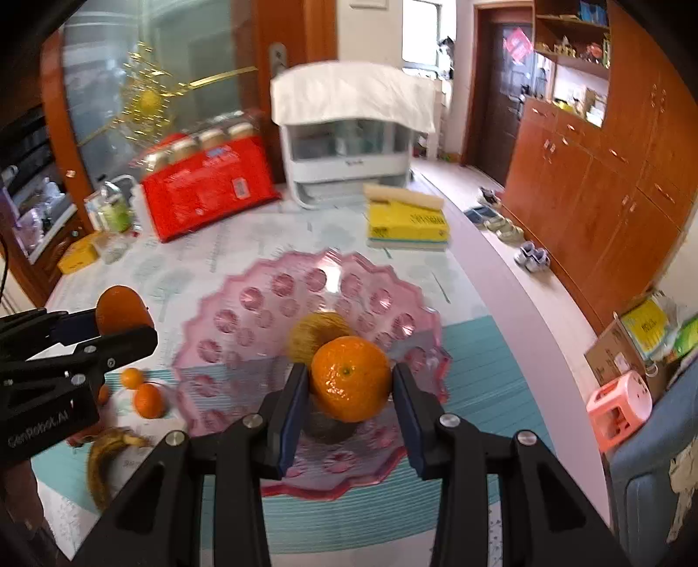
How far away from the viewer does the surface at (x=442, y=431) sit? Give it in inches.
2.8 inches
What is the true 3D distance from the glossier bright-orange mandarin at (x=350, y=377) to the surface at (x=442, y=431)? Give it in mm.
42 millimetres
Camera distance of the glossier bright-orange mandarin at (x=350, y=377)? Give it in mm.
102 millimetres
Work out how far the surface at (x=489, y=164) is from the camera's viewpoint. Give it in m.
2.435 metres
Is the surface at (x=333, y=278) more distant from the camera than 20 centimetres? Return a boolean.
true
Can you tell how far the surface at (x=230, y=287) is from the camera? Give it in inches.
11.7 inches
